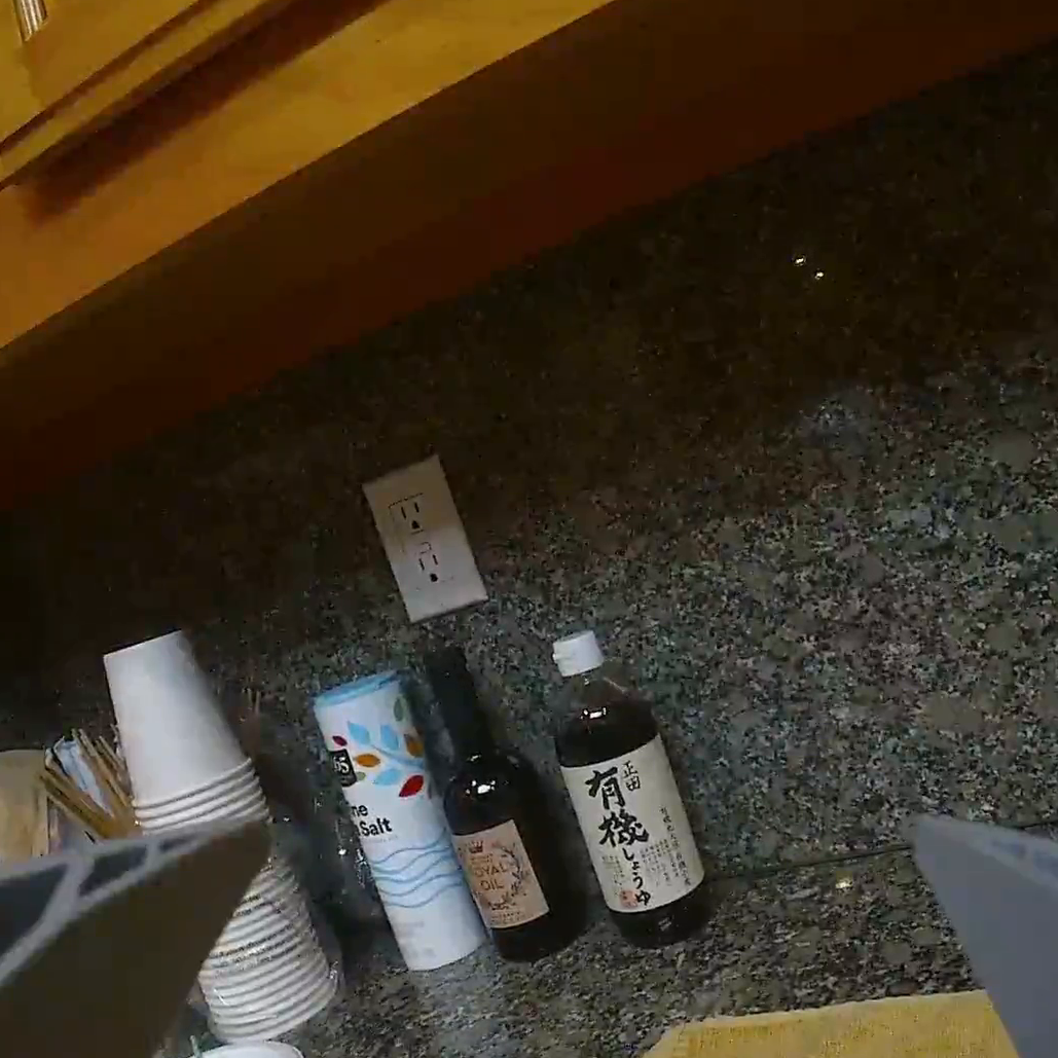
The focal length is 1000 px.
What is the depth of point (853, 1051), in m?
0.444
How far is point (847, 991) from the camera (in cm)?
51.0
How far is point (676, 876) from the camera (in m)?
0.624
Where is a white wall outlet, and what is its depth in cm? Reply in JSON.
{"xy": [410, 505], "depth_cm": 73.7}
